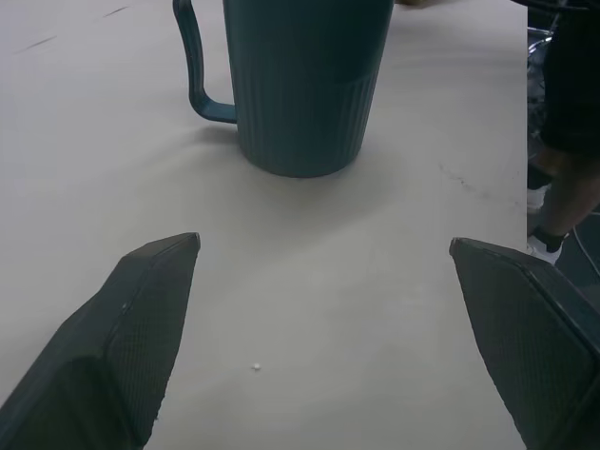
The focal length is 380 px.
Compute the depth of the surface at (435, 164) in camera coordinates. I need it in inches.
The depth is 8.7 in.

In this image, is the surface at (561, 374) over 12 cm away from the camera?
no

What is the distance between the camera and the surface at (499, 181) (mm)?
It's roughly 213 mm from the lens.

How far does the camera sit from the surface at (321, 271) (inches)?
Looks like 6.4 in.

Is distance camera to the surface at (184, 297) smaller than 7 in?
yes

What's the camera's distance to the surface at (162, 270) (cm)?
That's 7.6 cm.

